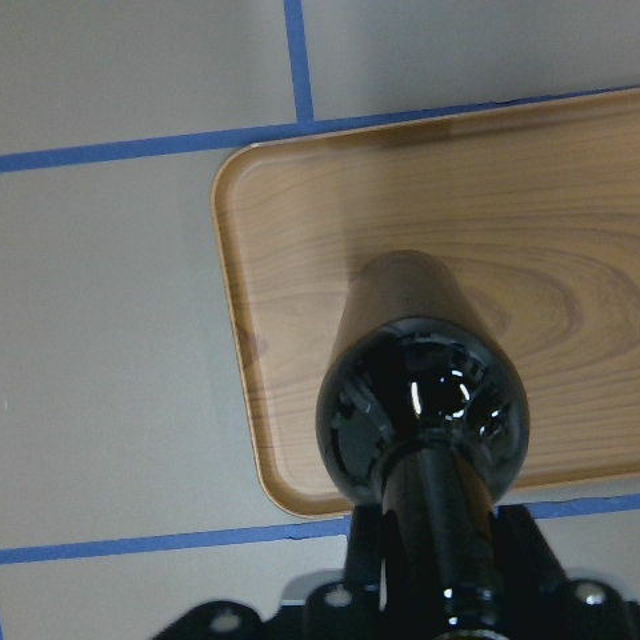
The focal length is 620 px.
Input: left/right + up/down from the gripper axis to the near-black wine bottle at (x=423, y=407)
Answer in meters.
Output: left 0.004 meters, up 0.030 meters
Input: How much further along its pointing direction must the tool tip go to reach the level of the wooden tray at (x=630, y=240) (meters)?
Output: roughly 0.210 meters
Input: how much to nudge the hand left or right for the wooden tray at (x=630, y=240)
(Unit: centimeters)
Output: right 12.6 centimeters
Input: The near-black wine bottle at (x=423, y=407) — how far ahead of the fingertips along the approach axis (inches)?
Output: roughly 0.9 inches
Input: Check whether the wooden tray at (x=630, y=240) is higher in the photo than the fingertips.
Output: yes
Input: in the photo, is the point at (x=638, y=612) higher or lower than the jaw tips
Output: lower
